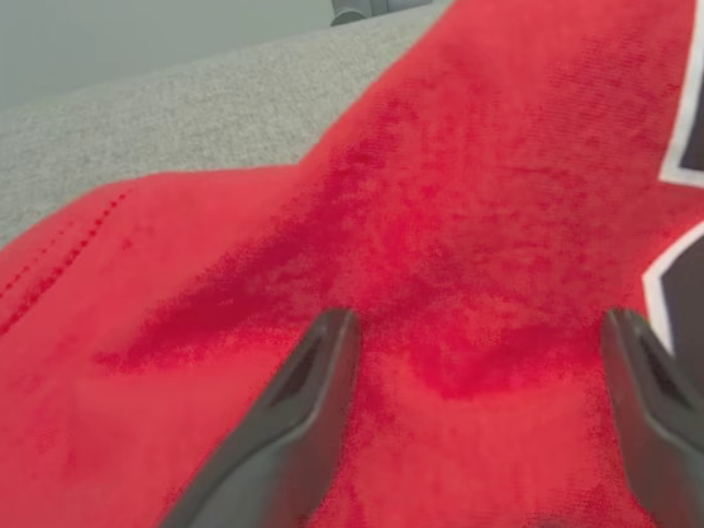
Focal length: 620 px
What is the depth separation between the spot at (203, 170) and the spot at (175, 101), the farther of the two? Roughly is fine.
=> Just about 3 cm.
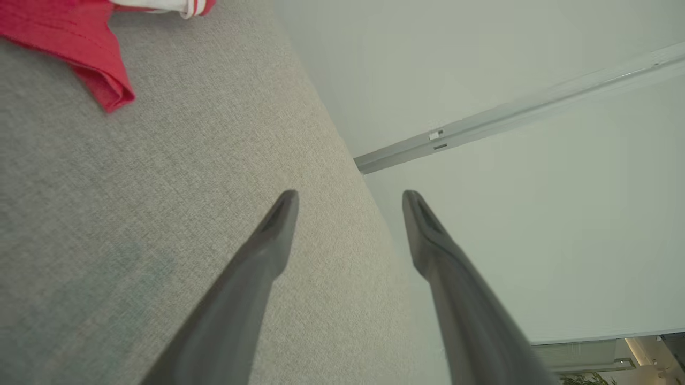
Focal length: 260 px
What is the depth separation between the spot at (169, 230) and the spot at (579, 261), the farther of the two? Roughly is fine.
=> Just about 61 cm.
